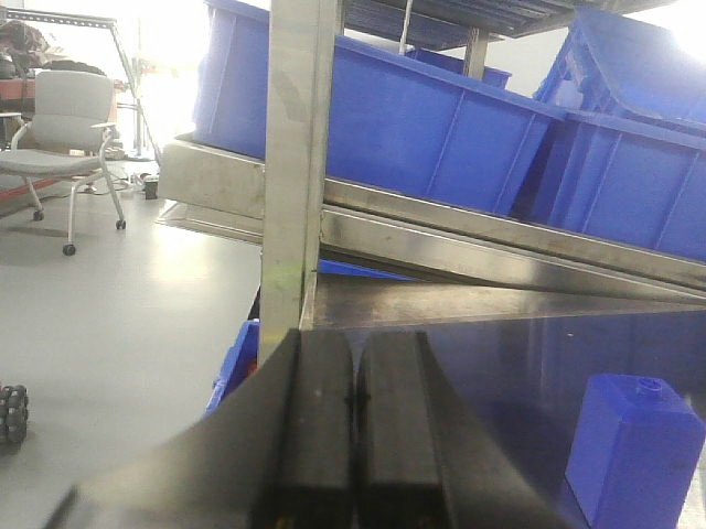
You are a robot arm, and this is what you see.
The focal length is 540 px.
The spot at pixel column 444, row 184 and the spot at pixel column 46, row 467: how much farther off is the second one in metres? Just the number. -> 0.522
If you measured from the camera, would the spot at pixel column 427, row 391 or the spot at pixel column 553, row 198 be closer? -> spot at pixel column 427, row 391
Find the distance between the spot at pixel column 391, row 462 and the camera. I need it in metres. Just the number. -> 0.074
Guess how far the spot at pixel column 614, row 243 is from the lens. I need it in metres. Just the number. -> 0.684
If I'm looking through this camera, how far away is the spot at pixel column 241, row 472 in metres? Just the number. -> 0.067
